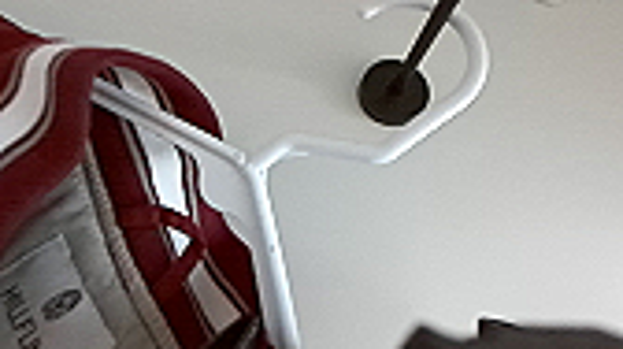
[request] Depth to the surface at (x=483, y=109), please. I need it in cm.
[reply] 23.6cm
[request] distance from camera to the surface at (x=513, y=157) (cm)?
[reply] 23.0cm
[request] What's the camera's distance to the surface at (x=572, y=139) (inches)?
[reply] 9.3in
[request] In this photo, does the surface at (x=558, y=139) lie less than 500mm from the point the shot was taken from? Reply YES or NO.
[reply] YES
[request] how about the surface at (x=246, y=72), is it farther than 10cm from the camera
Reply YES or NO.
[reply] YES
